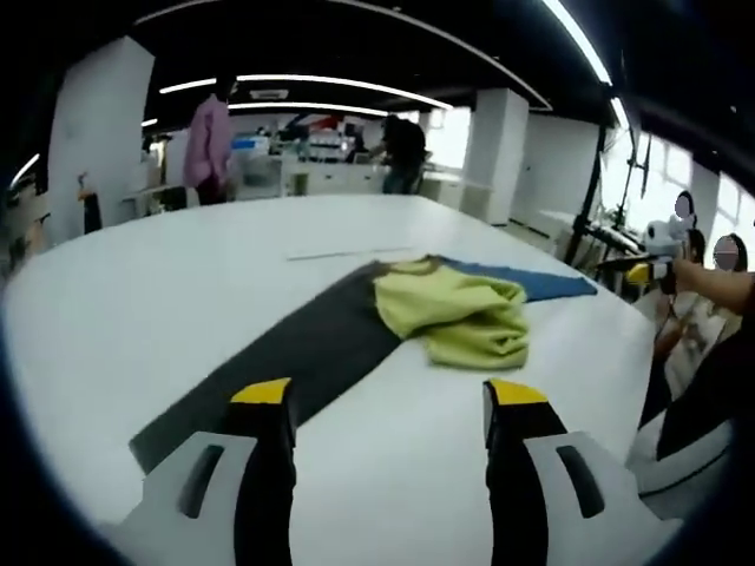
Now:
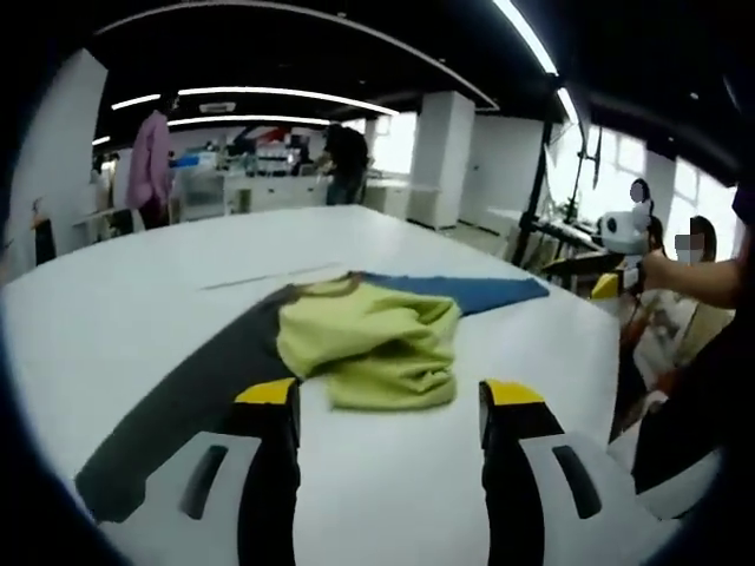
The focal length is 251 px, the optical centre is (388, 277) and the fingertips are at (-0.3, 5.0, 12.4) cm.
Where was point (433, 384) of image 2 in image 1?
[513, 349]
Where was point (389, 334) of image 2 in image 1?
[480, 305]
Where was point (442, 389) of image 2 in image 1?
[520, 354]
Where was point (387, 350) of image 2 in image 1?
[474, 319]
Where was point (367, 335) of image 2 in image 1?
[460, 305]
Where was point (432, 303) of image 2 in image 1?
[506, 286]
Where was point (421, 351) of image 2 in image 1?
[502, 322]
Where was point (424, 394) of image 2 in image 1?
[505, 356]
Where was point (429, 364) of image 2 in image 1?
[510, 332]
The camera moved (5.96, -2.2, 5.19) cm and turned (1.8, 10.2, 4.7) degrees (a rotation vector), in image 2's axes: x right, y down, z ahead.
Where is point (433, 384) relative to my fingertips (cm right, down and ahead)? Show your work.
Match in image 1: (513, 349)
Lens distortion: large, but it has little effect on this depth
Without the rotation = (513, 349) rotated by (-1.8, -10.2, -4.7) degrees = (467, 344)
Shift in y = 344 - 384 = -40 px
Pixels from centre = 344 - 277 = 67 px
Depth = (focal length * move down - pixels from centre * move ahead) / shift = (251 * (-2.2) - 67 * 5.19) / (-40) = (-552.2 - 347.73) / (-40) = -899.93 / (-40) = 22.5 cm
Right of the camera ~ 4.4 cm
Down from the camera ~ 10.5 cm
Offset = (right, down, depth) - fingertips = (4.4, 10.5, 22.5) - (-0.3, 5.0, 12.4) = (4.7, 5.5, 10.1) cm
Would the fingertips close on that exact spot? no
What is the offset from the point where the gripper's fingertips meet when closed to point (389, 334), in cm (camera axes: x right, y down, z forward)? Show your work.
Match in image 1: (480, 305)
Lens distortion: too large to triangulate
Depth ~ 24.5 cm
Right of the camera = (x - centre x) * depth / focal length = (389 - 388) * 24.5 / 251 = 0.1 cm
Down from the camera = (y - centre y) * depth / focal length = (334 - 277) * 24.5 / 251 = 5.6 cm
Offset = (right, down, depth) - fingertips = (0.1, 5.6, 24.5) - (-0.3, 5.0, 12.4) = (0.4, 0.6, 12.1) cm
Would the fingertips close on that exact spot? no
